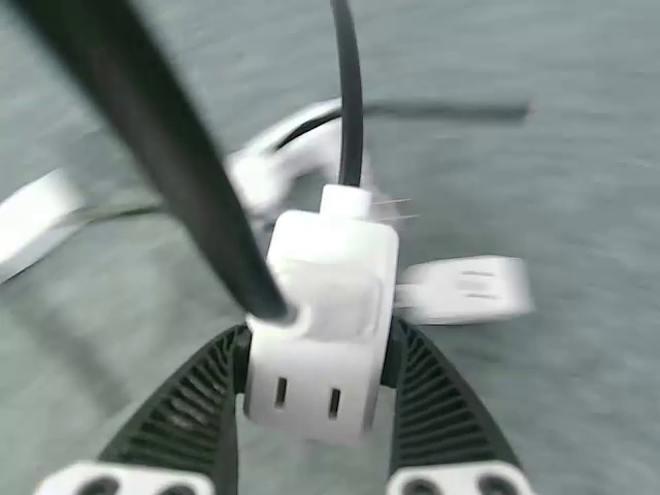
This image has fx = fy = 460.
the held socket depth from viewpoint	11 cm
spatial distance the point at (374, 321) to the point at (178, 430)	5 cm
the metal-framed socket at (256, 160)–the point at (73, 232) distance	not visible
